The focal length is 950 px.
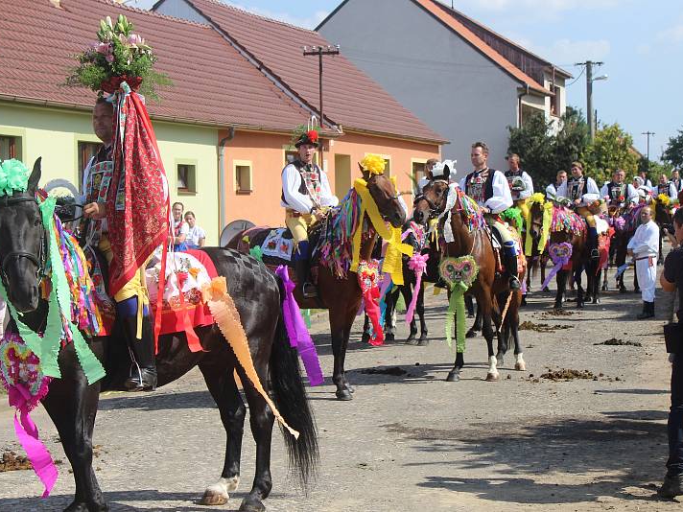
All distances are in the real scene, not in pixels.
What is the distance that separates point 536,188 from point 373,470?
4506cm

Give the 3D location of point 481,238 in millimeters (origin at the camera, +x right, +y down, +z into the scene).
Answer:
(1760, -224, 12077)

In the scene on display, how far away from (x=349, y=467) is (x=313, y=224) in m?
4.69

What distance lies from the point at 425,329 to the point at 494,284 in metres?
2.93

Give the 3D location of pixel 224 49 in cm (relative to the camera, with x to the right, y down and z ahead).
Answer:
(-413, -733, 3381)

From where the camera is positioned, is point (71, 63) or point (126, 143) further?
point (71, 63)

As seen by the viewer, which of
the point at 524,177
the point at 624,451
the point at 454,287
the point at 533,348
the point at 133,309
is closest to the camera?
the point at 133,309

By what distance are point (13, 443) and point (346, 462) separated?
329 cm

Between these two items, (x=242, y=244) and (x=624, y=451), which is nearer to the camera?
(x=624, y=451)

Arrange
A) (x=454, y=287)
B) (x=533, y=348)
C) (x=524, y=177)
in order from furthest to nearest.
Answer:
(x=524, y=177) > (x=533, y=348) > (x=454, y=287)

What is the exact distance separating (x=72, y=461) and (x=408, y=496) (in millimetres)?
2364

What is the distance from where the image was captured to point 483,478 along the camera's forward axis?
7.19 metres

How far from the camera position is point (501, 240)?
12.8 m

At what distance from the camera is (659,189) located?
3103cm

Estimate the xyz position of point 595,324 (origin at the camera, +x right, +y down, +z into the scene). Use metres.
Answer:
(4.54, 1.23, 17.15)

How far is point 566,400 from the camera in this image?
10400 millimetres

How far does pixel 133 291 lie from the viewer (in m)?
6.02

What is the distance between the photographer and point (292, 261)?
11609 mm

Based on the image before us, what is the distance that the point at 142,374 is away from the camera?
19.8ft

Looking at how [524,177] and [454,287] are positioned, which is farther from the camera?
[524,177]

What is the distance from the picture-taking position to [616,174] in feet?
83.3

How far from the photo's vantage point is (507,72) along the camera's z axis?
51244 mm

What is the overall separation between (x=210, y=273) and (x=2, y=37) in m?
17.3
